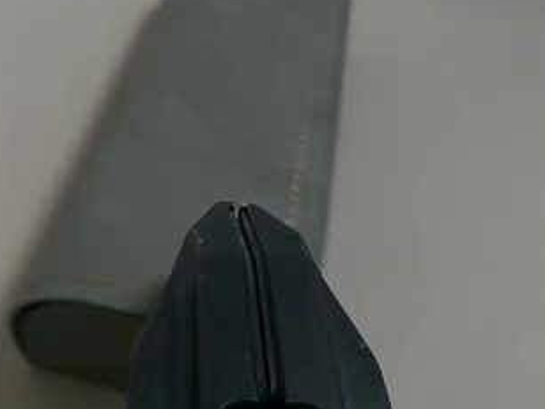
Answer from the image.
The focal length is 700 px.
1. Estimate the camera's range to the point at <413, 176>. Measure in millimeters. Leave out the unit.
215
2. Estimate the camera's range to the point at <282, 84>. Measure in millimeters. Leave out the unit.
165
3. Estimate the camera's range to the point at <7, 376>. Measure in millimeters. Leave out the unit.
142
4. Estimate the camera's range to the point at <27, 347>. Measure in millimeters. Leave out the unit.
138
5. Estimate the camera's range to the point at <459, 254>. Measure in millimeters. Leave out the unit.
197
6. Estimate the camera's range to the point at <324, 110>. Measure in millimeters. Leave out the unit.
163
